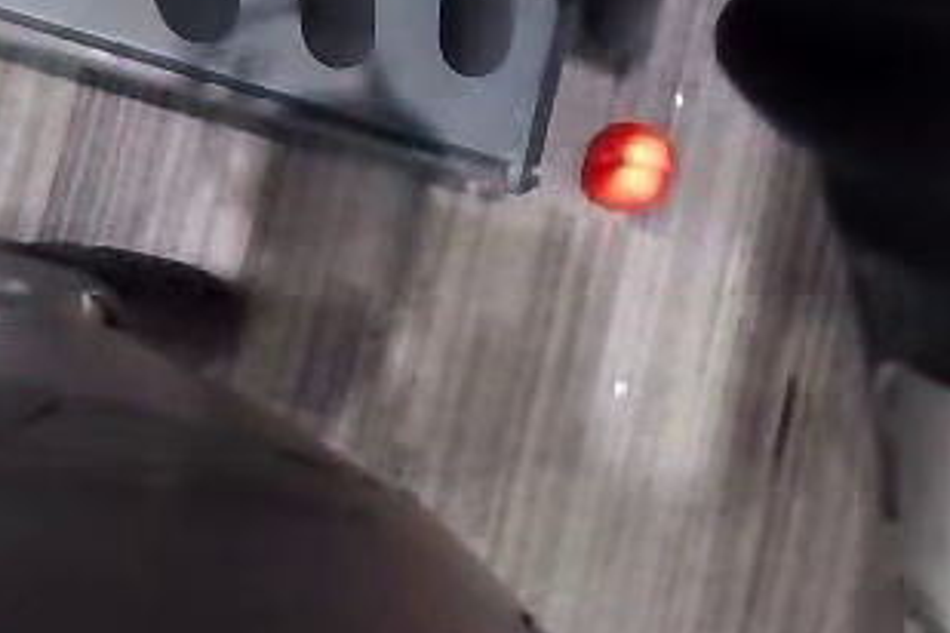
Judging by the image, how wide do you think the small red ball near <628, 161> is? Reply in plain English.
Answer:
Width-wise, the small red ball near <628, 161> comes in at 5.3 centimetres.
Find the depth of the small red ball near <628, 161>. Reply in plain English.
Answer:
The z-distance from the camera to the small red ball near <628, 161> is 54.2 centimetres.
